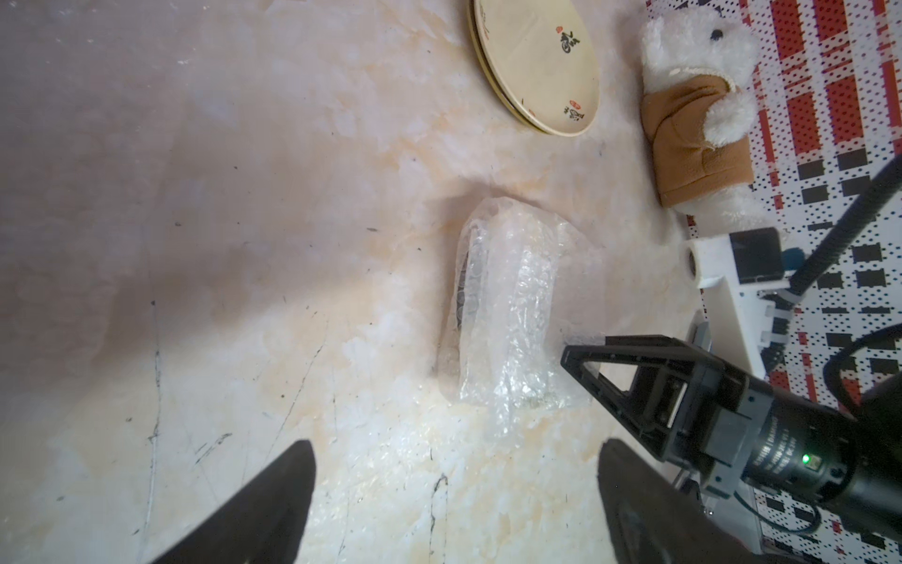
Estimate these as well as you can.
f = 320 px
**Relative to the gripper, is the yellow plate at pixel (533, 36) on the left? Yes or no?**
No.

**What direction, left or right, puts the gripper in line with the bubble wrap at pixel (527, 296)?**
Right.

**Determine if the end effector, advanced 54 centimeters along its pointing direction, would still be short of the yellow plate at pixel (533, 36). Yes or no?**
No.

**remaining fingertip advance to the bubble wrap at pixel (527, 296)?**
12.5 centimeters.

